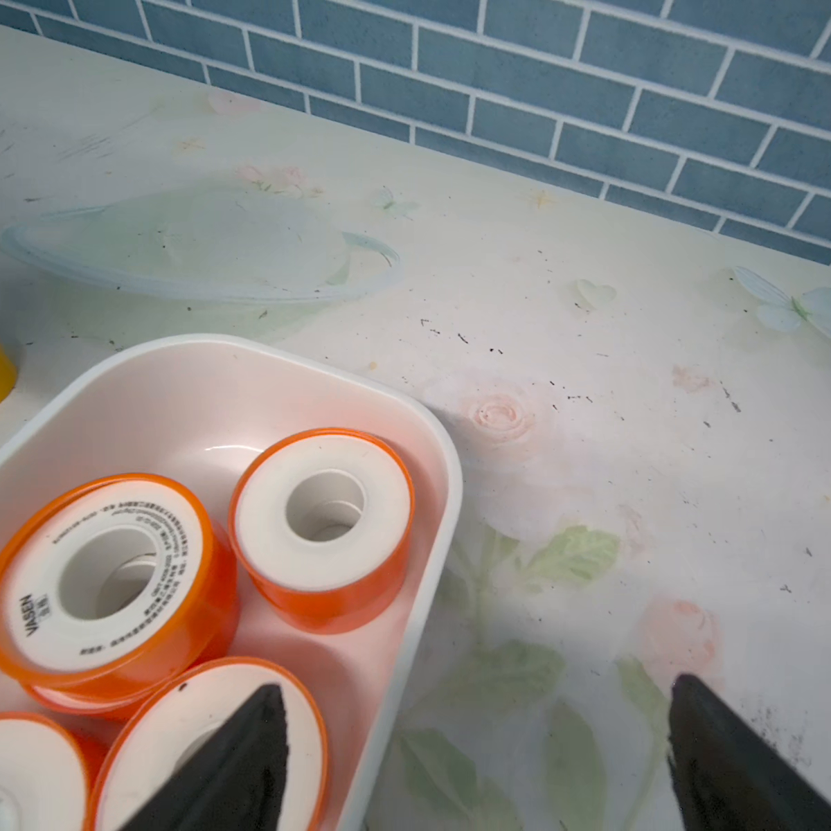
Q1. vertically in the picture, does the orange sealing-tape roll near (4, 766) go down or up to reach the orange tape roll near (323, 497)?
A1. Up

Q2. Is the gripper located right or left of the orange sealing-tape roll near (4, 766) in the camera view?
A2. Right

Q3. Determine if the orange tape roll near (323, 497) sits right or left of the orange sealing-tape roll near (4, 766) in the picture.
A3. Right

Q4. Does moving the gripper forward 250 mm result in the fingertips passing the orange tape roll near (323, 497)?
A4. Yes

Q5. moving the gripper 47 mm forward: do the fingertips end up past the orange sealing-tape roll near (4, 766)?
A5. Yes

